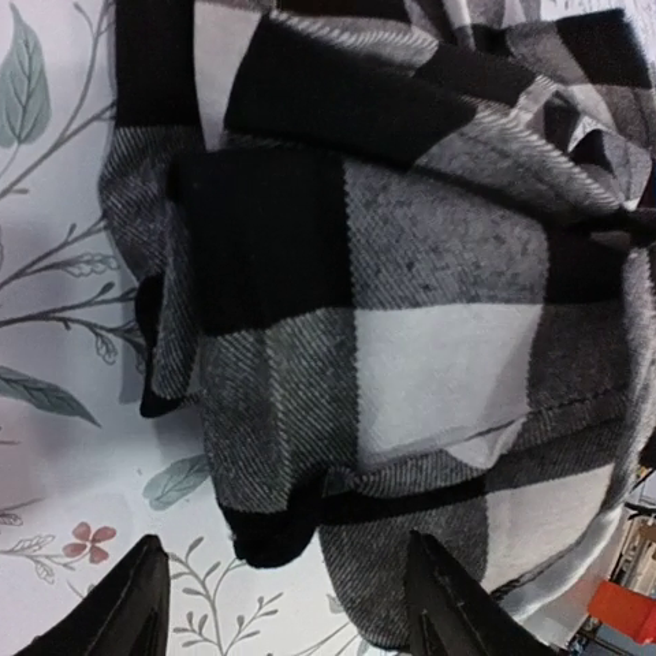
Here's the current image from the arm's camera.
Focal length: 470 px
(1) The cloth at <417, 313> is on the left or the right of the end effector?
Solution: Right
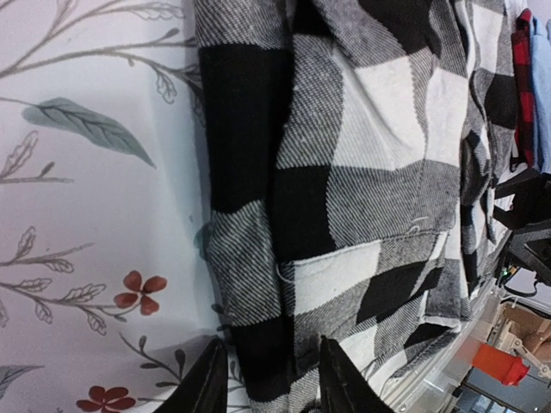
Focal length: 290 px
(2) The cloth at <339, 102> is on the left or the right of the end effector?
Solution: Right
